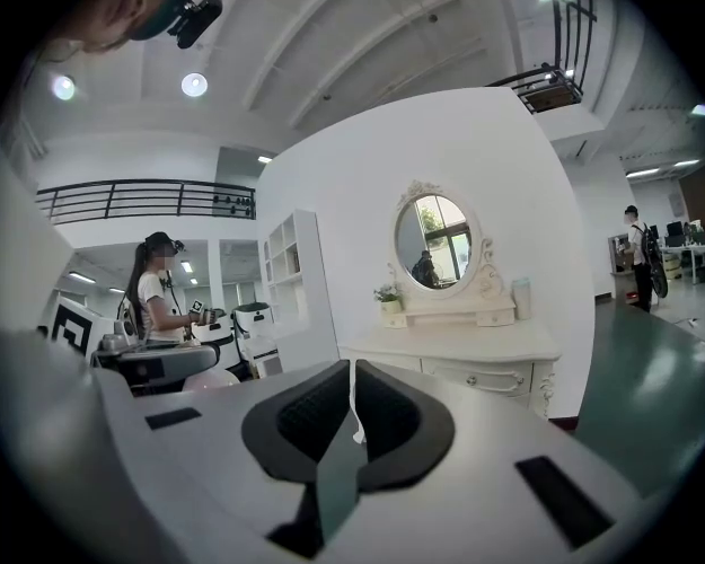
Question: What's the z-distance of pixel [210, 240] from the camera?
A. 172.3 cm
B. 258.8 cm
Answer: B

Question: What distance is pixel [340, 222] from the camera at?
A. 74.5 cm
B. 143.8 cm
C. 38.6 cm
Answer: B

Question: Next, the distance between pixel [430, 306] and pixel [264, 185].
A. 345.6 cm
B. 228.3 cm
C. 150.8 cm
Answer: A

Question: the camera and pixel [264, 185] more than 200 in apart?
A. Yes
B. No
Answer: B

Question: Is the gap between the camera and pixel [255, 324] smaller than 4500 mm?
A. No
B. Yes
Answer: B

